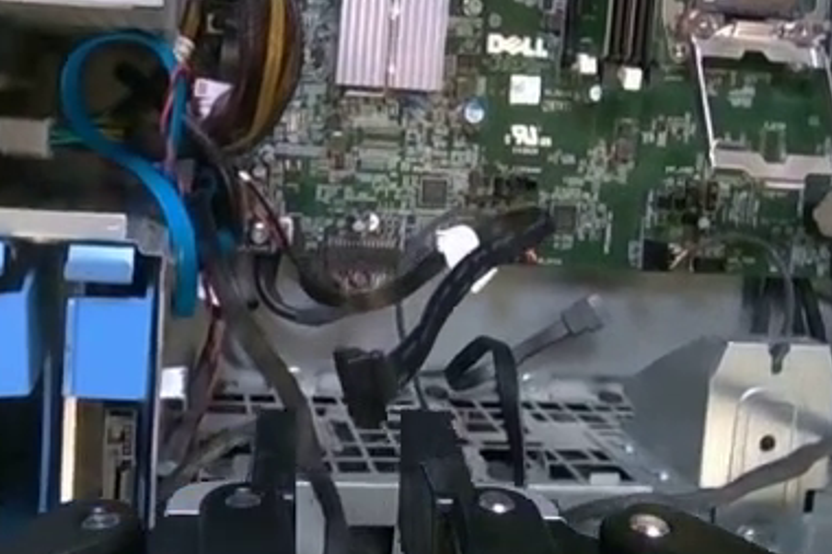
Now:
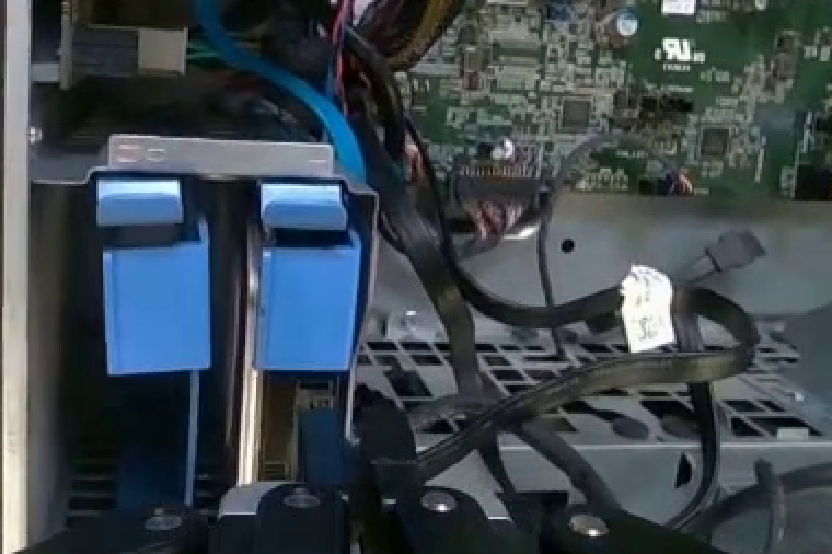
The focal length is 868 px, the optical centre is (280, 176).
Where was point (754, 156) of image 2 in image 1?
[602, 230]
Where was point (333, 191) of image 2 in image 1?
[126, 252]
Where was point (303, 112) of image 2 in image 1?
[144, 188]
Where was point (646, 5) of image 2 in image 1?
[495, 96]
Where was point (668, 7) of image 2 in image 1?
[515, 98]
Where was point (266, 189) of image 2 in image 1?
[72, 250]
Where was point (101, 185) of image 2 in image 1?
out of view
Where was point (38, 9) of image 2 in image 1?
out of view
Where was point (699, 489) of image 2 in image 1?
hidden
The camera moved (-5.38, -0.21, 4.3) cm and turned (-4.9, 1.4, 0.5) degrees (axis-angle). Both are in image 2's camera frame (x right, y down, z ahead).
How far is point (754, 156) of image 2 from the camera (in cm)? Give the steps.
Match in image 1: (602, 230)
Lens distortion: small
Without the rotation = (602, 230) rotated by (4.9, -1.4, -0.5) degrees = (578, 153)
Disparity in x = 578 − 754 = -176 px
Pixels from centre = 578 − 280 = 298 px
Depth = (focal length × move right − pixels from centre × move ahead) ÷ disparity = (868 × (-5.38) − 298 × 4.3) ÷ (-176) = (-4669.84 − 1281.4) ÷ (-176) = -5951.24 ÷ (-176) = 33.8 cm
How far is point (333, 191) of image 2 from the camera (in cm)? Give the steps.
Match in image 1: (126, 252)
Lens distortion: small
Without the rotation = (126, 252) rotated by (4.9, -1.4, -0.5) degrees = (105, 179)
Disparity in x = 105 − 333 = -228 px
Pixels from centre = 105 − 280 = -175 px
Depth = (focal length × move right − pixels from centre × move ahead) ÷ disparity = (868 × (-5.38) − (-175) × 4.3) ÷ (-228) = (-4669.84 − (-752.5)) ÷ (-228) = -3917.34 ÷ (-228) = 17.2 cm
